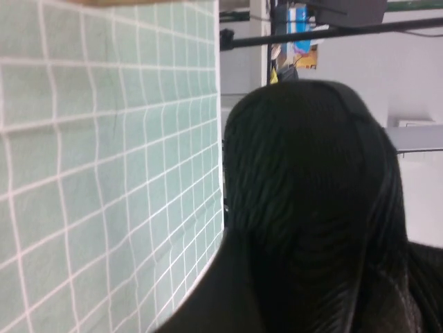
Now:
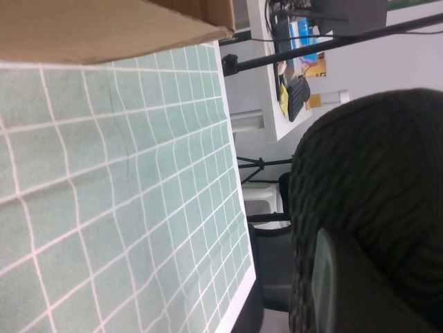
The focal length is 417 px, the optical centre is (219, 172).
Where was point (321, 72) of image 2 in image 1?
[312, 64]
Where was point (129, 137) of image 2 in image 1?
[120, 92]
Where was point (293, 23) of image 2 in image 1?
[291, 10]
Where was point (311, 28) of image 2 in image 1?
[308, 18]
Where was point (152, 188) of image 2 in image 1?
[137, 149]
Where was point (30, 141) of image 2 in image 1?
[20, 76]
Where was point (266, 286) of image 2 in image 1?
hidden
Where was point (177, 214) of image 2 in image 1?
[157, 180]
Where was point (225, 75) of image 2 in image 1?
[221, 49]
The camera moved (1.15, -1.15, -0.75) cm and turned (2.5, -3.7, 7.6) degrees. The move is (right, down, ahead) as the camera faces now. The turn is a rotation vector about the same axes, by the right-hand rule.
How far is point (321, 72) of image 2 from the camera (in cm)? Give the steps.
Same point in image 1: (312, 64)
Lens distortion: small
Without the rotation = (312, 64) rotated by (-2.5, 3.7, -7.6) degrees = (325, 69)
Parallax in x = 325 − 321 = 4 px, too small to triangulate
Depth by eye ≈ 180.9 cm
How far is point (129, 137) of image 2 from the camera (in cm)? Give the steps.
Same point in image 1: (120, 92)
Lens distortion: small
Without the rotation = (120, 92) rotated by (-2.5, 3.7, -7.6) degrees = (140, 123)
Parallax in y = 123 − 137 = -14 px
Pixels from centre = 123 − 172 = -49 px
Depth = (focal length × move down − pixels from centre × move ahead) ÷ parallax = (417 × (-1.15) − (-49) × (-0.75)) ÷ (-14) = (-479.55 − 36.75) ÷ (-14) = -516.3 ÷ (-14) = 36.9 cm
